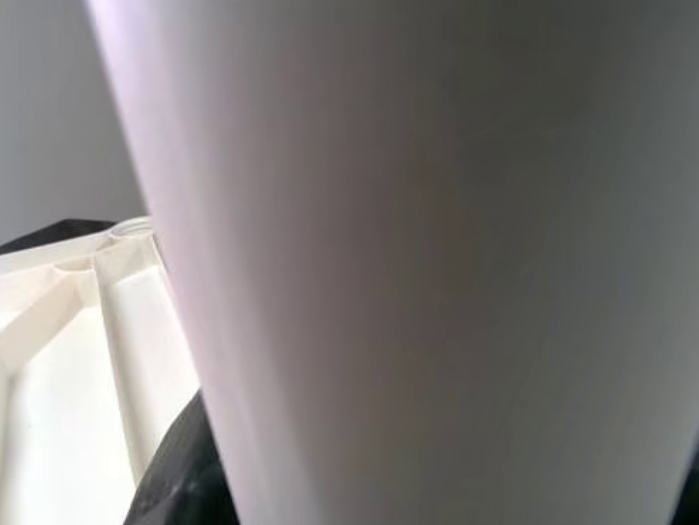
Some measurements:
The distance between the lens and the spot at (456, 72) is 3.9 cm.
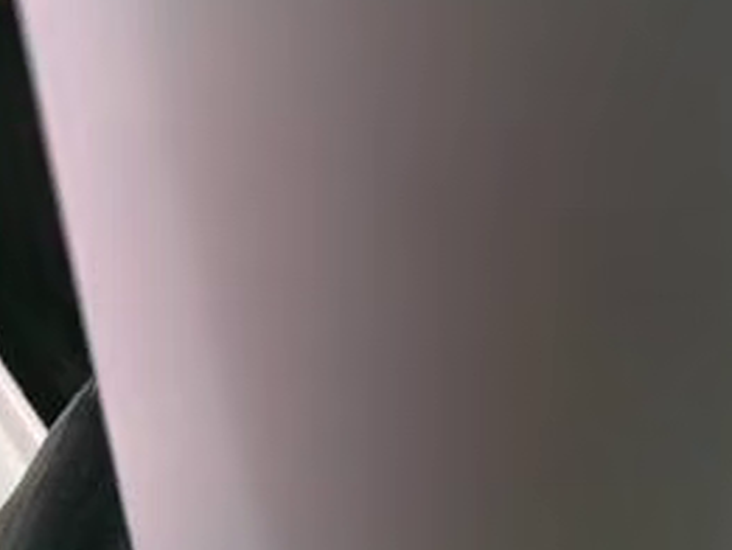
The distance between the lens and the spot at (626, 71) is 4.3 cm.
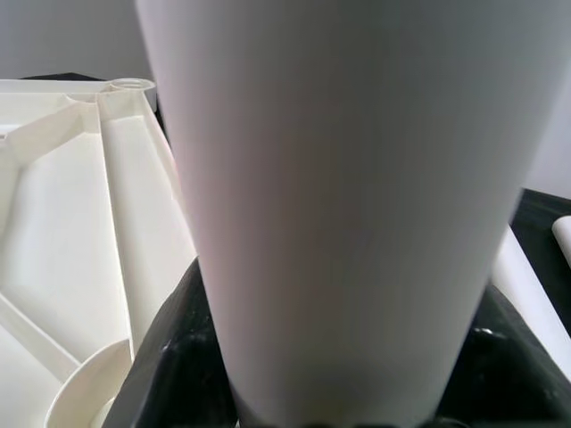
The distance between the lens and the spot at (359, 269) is 5.1 cm.
